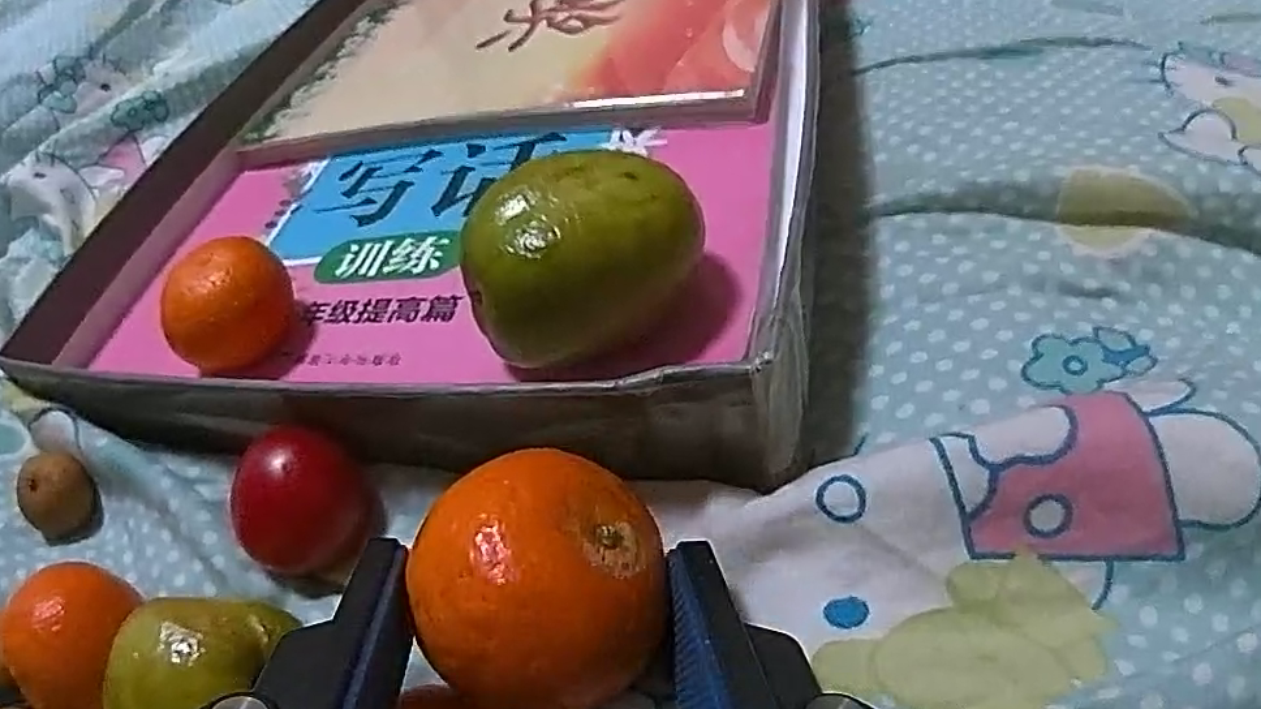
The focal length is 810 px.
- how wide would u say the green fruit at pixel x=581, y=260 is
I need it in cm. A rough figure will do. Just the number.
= 5
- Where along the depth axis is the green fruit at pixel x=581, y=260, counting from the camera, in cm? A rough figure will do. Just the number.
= 15
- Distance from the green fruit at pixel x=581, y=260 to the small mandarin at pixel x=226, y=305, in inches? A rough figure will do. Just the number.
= 4
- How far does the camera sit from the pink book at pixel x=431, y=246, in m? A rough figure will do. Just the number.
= 0.23
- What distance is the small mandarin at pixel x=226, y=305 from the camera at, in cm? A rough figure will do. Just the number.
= 20
